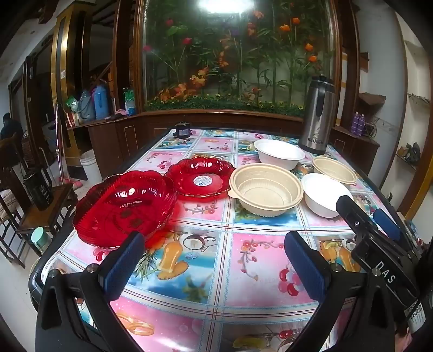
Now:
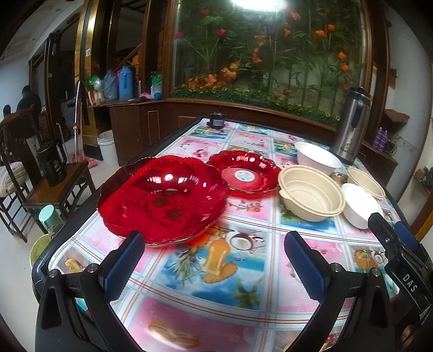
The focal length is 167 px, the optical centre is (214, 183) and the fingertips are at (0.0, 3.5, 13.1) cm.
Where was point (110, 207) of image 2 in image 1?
[86, 222]
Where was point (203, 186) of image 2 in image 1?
[159, 196]
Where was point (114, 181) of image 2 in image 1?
[87, 200]
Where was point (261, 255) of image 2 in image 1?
[212, 253]
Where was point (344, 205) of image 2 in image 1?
[301, 197]
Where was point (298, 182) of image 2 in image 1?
[257, 179]
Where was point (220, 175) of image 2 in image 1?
[173, 184]
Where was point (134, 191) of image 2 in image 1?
[105, 207]
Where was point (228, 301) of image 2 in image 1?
[179, 295]
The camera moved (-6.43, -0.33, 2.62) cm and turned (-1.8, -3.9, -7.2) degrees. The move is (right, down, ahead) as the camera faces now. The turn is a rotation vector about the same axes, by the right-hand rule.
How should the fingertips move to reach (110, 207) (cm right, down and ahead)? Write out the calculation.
Same point in image 1: (86, 222)
Lens distortion: too large to triangulate
Depth: about 21.7 cm
Right of the camera: about -15.8 cm
Down from the camera: about 3.6 cm
Offset = (right, down, depth) - fingertips = (-15.8, 3.6, 21.7) - (0.0, 3.5, 13.1) = (-15.8, 0.1, 8.6) cm
Between the fingers? no
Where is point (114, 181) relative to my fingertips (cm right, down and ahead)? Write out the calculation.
Same point in image 1: (87, 200)
Lens distortion: too large to triangulate
Depth: about 24.9 cm
Right of the camera: about -17.1 cm
Down from the camera: about -0.3 cm
Offset = (right, down, depth) - fingertips = (-17.1, -0.3, 24.9) - (0.0, 3.5, 13.1) = (-17.1, -3.8, 11.8) cm
Between the fingers? no
